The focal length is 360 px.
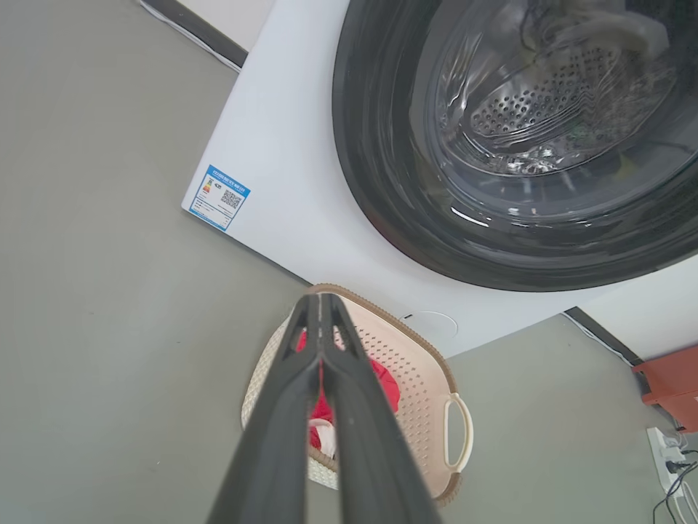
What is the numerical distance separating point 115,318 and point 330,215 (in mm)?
318

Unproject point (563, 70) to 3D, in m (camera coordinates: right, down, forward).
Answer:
(0.225, -0.202, 0.376)

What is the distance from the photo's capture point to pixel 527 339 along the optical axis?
0.999 metres

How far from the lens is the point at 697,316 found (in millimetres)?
1095

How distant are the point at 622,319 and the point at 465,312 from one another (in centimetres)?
86.1

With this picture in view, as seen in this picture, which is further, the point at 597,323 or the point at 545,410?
the point at 597,323

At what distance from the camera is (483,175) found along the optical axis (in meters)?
0.459

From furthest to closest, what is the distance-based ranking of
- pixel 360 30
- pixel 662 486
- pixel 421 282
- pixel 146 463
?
pixel 662 486, pixel 421 282, pixel 146 463, pixel 360 30

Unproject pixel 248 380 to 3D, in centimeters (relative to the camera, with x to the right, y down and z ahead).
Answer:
(-14.5, 17.0, 50.3)

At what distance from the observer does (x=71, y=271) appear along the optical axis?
0.434 m

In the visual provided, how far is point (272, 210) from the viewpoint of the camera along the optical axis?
52.6 centimetres

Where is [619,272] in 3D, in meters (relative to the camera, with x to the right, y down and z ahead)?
(0.340, 0.013, 0.464)

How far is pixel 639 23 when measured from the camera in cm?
33.1

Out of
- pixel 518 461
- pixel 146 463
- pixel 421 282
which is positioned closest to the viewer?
pixel 146 463

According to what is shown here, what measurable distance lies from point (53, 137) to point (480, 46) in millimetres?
606

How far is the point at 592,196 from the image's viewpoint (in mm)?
443

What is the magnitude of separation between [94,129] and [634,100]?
0.747 metres

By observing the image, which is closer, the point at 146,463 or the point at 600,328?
the point at 146,463

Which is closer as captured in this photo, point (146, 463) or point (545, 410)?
point (146, 463)

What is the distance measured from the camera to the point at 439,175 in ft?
1.450

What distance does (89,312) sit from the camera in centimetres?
42.6

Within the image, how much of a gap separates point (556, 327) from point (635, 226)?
0.799 m

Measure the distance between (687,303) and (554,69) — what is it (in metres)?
1.082
